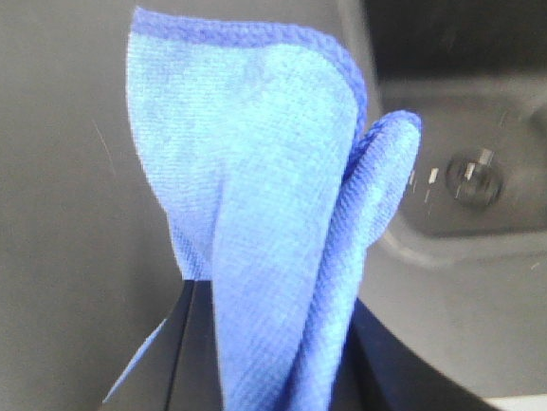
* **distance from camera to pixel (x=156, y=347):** 87 millimetres
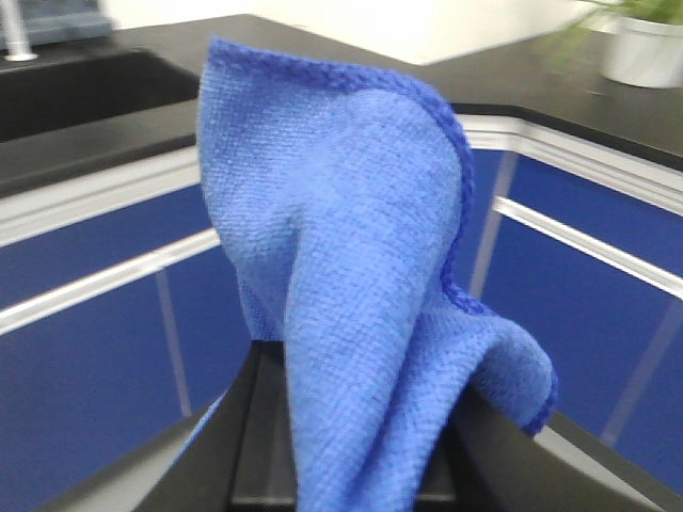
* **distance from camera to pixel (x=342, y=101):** 103 millimetres
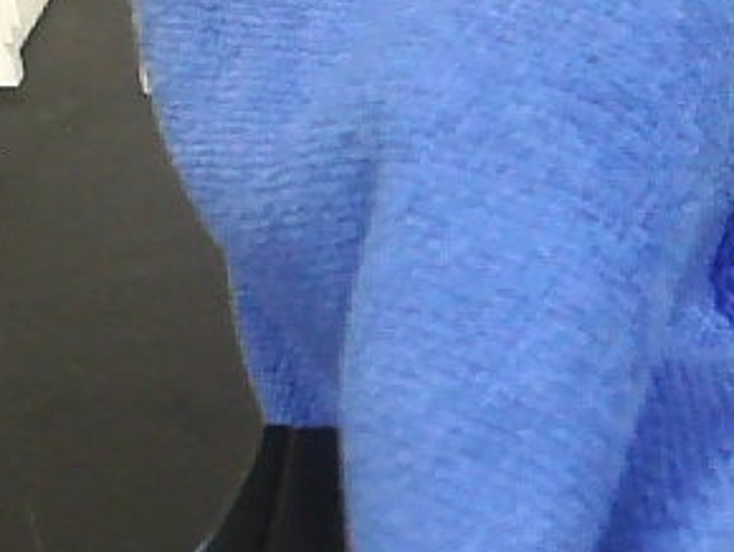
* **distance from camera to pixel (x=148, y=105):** 672 millimetres
